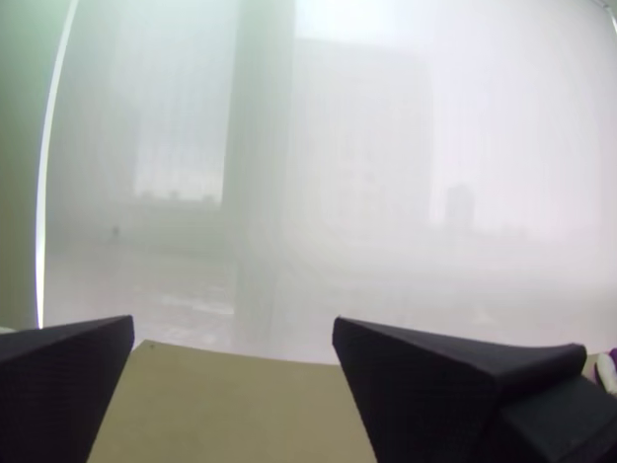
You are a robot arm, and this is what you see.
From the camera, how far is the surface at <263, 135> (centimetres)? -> 66.3cm
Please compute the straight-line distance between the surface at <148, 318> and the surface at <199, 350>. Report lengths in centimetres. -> 24.8cm
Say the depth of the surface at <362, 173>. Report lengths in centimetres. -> 68.3cm
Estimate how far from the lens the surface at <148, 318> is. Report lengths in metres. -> 0.670m
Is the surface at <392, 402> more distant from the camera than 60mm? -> yes
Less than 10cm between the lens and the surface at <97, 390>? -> yes
